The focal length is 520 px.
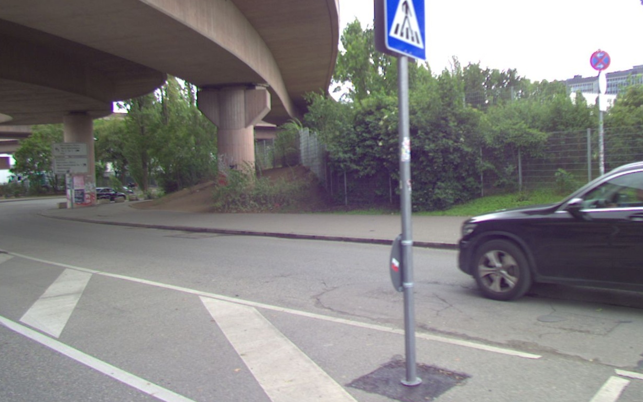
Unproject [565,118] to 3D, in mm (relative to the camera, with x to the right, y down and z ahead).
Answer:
(8348, -2741, 17039)

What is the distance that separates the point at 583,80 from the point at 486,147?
23.0 feet

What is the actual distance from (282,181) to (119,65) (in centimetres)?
1390

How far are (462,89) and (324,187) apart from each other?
9.06 m

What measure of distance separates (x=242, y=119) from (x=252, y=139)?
127 centimetres

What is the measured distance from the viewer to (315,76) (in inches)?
1620

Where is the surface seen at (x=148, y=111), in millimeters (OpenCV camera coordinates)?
(-20428, -10412, 64439)

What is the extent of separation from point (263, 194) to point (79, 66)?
15767mm

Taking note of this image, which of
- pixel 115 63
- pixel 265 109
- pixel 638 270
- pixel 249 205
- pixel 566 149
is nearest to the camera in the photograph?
pixel 638 270

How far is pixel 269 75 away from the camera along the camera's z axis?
29.7m

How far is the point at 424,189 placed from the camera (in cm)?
1816

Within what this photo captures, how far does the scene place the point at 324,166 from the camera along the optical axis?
2491 centimetres

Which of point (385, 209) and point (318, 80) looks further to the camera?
point (318, 80)

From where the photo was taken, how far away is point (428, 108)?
1881 cm

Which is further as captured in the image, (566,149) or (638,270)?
(566,149)

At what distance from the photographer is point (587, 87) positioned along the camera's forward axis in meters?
21.1

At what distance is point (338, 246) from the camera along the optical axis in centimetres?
1230

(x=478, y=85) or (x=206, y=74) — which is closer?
(x=206, y=74)

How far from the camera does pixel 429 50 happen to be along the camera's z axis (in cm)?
386

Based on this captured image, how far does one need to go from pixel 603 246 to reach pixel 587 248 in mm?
166

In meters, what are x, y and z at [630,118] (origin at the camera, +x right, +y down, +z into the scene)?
(10.03, -2.60, 15.97)

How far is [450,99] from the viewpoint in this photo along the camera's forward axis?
18261 mm

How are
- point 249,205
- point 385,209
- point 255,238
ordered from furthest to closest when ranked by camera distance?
point 249,205
point 385,209
point 255,238
